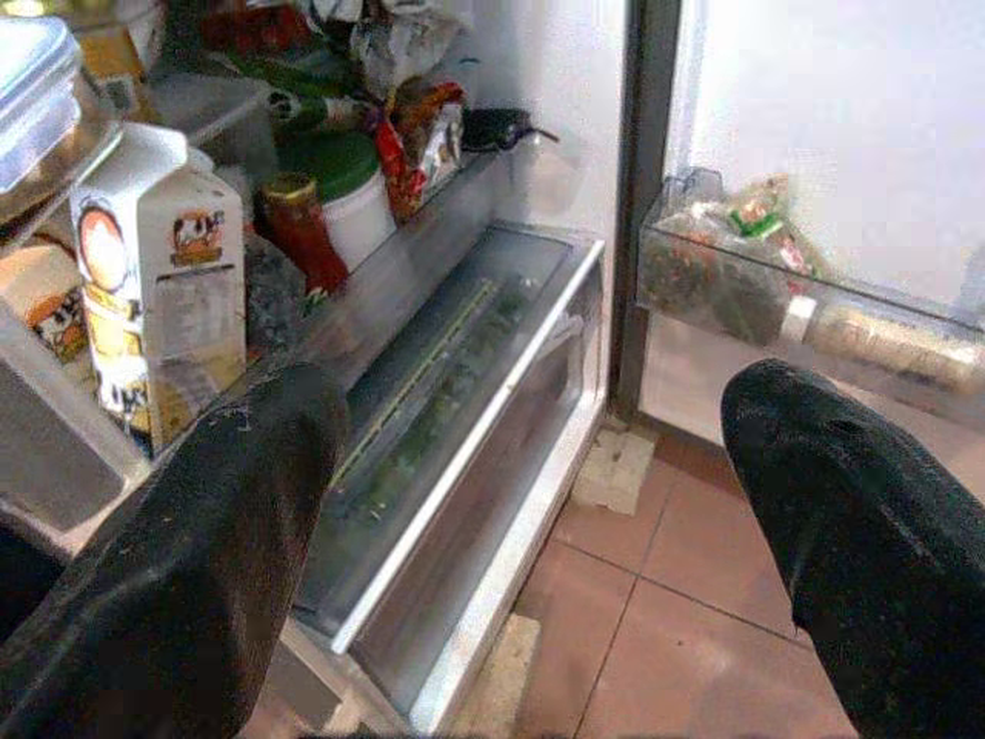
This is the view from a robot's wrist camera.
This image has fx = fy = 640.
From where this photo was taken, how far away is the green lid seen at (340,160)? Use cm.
50.6
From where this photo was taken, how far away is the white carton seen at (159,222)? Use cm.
34.6
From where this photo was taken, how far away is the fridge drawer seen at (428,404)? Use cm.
57.7
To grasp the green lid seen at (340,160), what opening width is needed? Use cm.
7.4
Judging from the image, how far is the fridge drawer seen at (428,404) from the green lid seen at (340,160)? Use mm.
220
